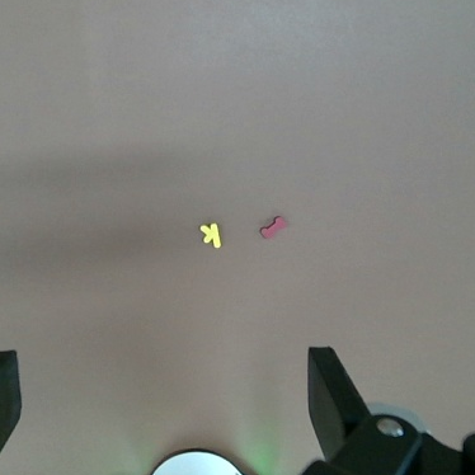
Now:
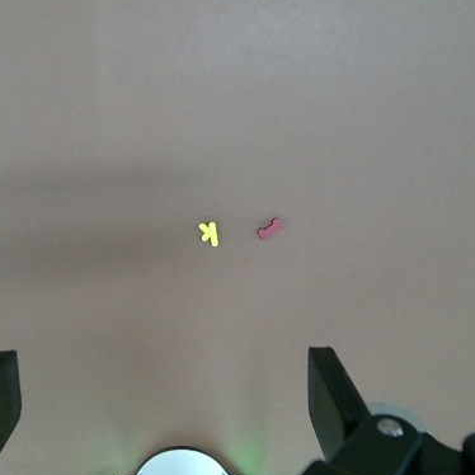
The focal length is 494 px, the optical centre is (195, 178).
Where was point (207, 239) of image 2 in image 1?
[209, 241]
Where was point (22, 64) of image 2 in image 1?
[11, 72]
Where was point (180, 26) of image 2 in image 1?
[171, 25]
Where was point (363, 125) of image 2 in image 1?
[363, 117]
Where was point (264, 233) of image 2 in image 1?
[267, 231]
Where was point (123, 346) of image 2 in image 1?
[130, 352]
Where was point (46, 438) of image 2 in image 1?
[57, 447]
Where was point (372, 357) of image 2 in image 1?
[382, 351]
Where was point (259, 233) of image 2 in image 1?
[262, 232]
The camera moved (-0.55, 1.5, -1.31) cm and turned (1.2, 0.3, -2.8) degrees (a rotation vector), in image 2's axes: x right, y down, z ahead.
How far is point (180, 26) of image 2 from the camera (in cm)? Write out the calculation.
Match in image 1: (171, 25)
Lens distortion: small
Corrected for the turn = (171, 25) rotated by (-1.2, -0.3, 2.8) degrees = (176, 35)
Shift in y = 35 − 26 = 9 px, too small to triangulate
Depth by eye ≈ 61.3 cm
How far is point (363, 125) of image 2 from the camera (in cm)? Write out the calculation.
Match in image 1: (363, 117)
Lens distortion: small
Corrected for the turn = (363, 117) rotated by (-1.2, -0.3, 2.8) degrees = (362, 136)
Shift in y = 136 − 125 = 11 px
Pixels from centre = 136 − 178 = -42 px
Depth = (focal length × move down − pixels from centre × move ahead) ÷ shift = (494 × 1.5 − (-42) × (-1.31)) ÷ 11 = (741 − 55.02) ÷ 11 = 685.98 ÷ 11 = 62.4 cm
